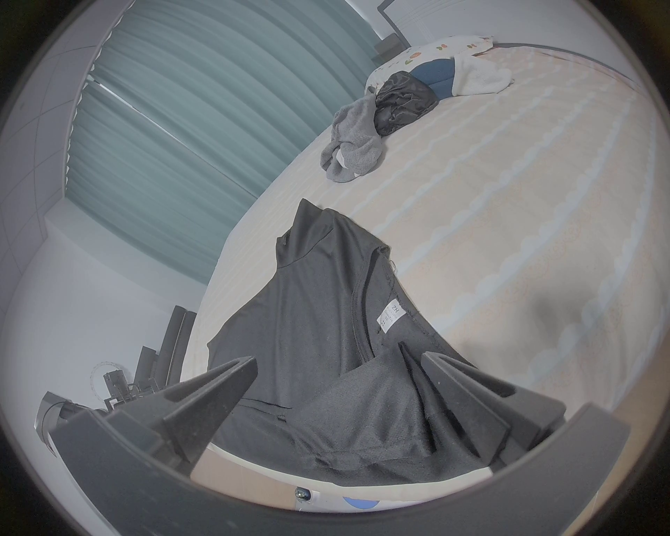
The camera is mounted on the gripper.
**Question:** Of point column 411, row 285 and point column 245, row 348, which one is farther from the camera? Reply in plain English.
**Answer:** Between point column 411, row 285 and point column 245, row 348, the one that lies farther from the camera is point column 245, row 348.

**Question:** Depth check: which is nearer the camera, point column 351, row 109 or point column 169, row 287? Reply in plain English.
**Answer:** Comparing point column 351, row 109 and point column 169, row 287, the smaller distance from the camera belongs to point column 351, row 109.

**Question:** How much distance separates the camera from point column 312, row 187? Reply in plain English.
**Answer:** The camera depth at point column 312, row 187 is 0.530 metres.

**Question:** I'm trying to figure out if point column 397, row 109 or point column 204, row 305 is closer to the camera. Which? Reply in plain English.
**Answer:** Of point column 397, row 109 and point column 204, row 305, the lower depth value goes to point column 397, row 109.

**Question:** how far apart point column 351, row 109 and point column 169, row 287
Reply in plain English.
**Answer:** The direct distance between point column 351, row 109 and point column 169, row 287 works out to 2.716 metres.

